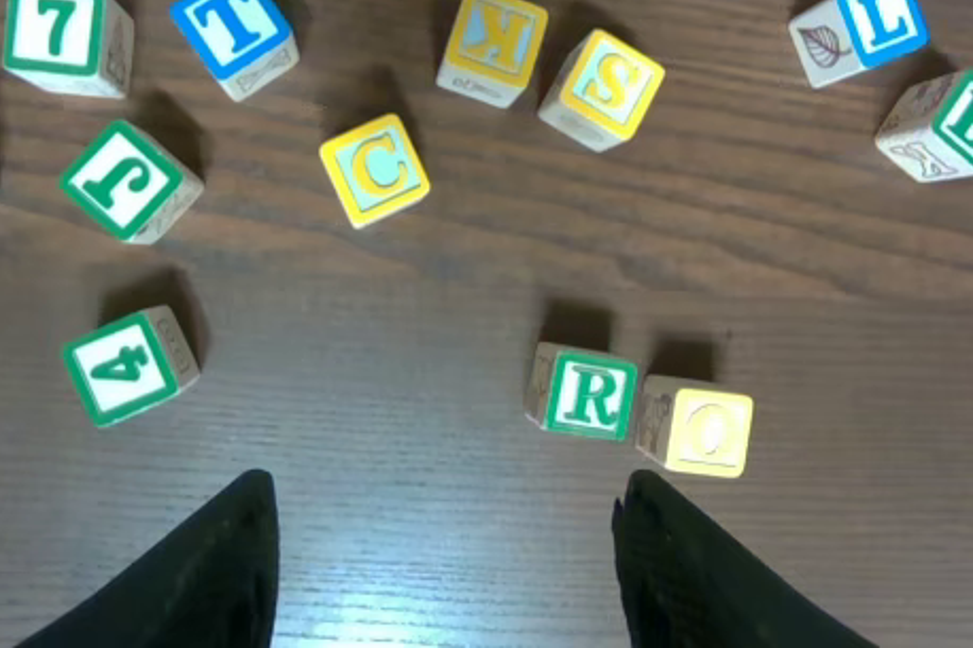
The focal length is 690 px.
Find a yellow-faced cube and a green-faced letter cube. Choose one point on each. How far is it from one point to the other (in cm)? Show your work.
Yellow-faced cube: at (374, 166), depth ≈ 23.3 cm
Green-faced letter cube: at (132, 362), depth ≈ 22.4 cm
Difference in the image plane ≈ 10.2 cm
Depth difference = 23.3 − 22.4 = 0.9 cm
Straight-line distance = √(difference in the image plane² + depth difference²) = √(10.2² + 0.9²) = 10.2 cm
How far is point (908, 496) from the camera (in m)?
0.289
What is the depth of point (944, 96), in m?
0.261
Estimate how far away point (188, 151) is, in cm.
25.5
